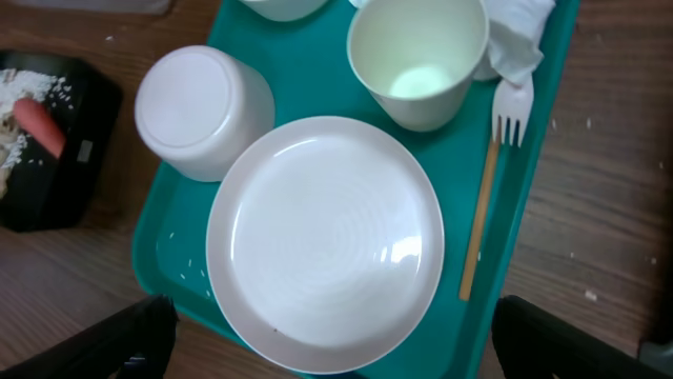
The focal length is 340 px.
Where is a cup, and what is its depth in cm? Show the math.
Location: (204, 100)
Opposite edges: (157, 154), (245, 64)
Apparent size = sqrt((245 - 157)^2 + (154 - 64)^2) = 126 px
True size ≈ 10.0 cm
Depth = focal length * true size / apparent size = 340 * 10.0 / 126 = 27.0 cm
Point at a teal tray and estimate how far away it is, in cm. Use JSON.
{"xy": [296, 51], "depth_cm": 31.3}
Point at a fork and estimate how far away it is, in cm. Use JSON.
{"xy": [512, 99], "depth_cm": 23.1}
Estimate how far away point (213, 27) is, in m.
0.334
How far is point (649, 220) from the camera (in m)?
0.209
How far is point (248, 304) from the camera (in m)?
0.274
